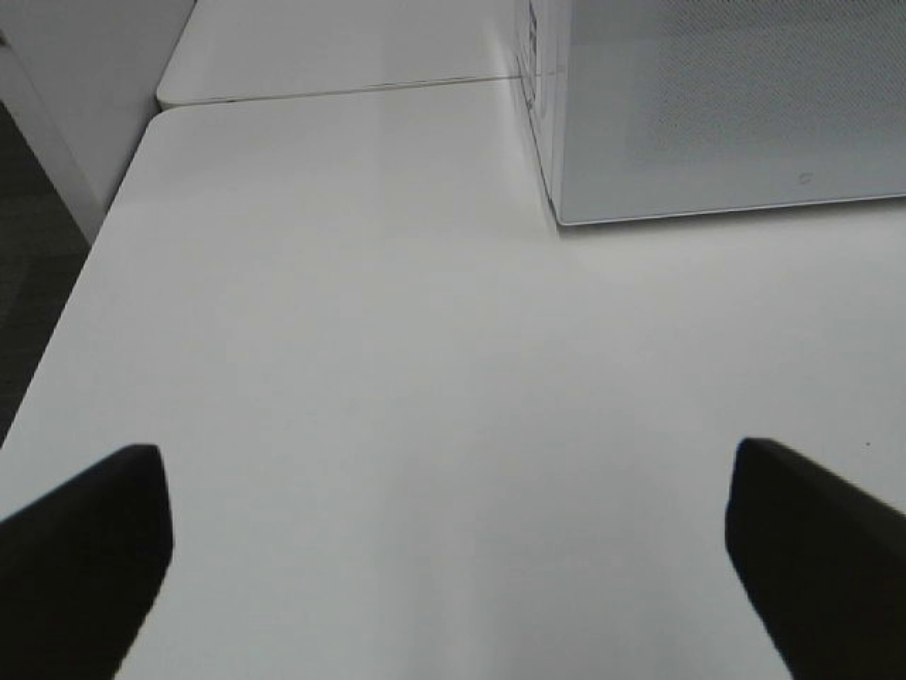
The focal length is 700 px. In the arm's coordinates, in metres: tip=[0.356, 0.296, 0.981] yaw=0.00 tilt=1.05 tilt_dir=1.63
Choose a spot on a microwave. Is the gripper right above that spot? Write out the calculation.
Microwave: pixel (674, 106)
Where the gripper would land: below the picture
Offset right in the picture: about 0.130 m
Offset up in the picture: about 0.331 m
Picture right, in the arm's axes = (cos(yaw), sin(yaw)) = (cos(0.00), sin(0.00)) = (1.000, 0.000)
Picture up, in the arm's axes = (-sin(yaw), cos(yaw)) = (0.000, 1.000)
Move = offset right * picture right + offset up * picture up = 0.130 * (1.000, 0.000) + 0.331 * (0.000, 1.000) = (0.130, 0.331) m
Goal = tip + move = (0.356, 0.296) + (0.130, 0.331) = (0.486, 0.627) m
Length of the move = sqrt(0.130^2 + 0.331^2) = 0.356 m
Lined up (within 0.02 m)? 0.356 >= 0.02, so no
